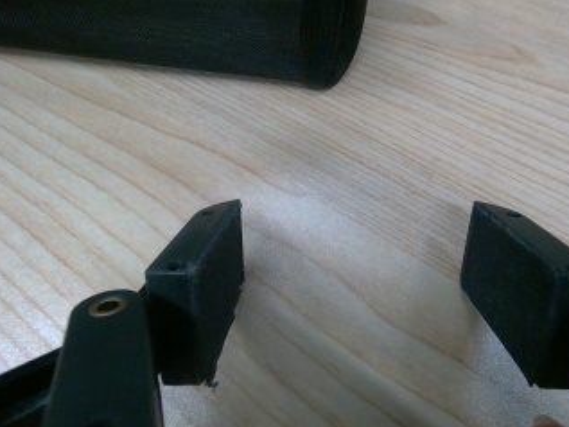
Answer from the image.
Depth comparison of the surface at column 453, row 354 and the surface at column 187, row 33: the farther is the surface at column 187, row 33.
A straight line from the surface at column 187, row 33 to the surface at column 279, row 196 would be 2.4in long.
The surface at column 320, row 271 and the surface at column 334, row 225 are 0.6in apart.
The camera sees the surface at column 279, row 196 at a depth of 4.7in.
